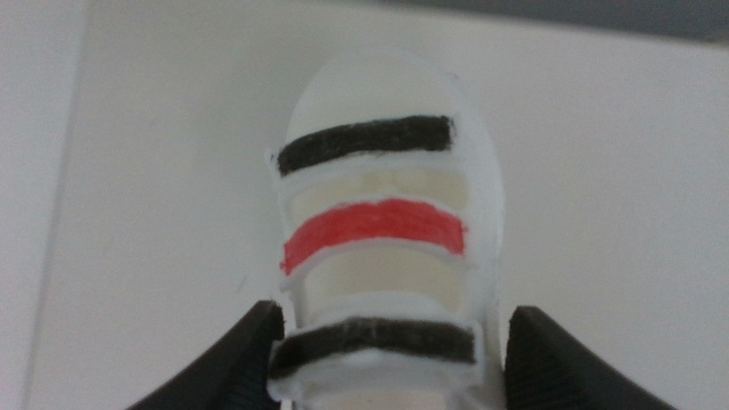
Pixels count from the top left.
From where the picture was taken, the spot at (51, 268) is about 21 centimetres away.
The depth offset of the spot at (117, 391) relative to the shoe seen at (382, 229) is 10 centimetres.
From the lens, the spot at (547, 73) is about 18 centimetres away.
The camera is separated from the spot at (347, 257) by 11 centimetres.
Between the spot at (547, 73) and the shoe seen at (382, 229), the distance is 10 centimetres.
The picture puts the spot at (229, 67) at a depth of 20 centimetres.
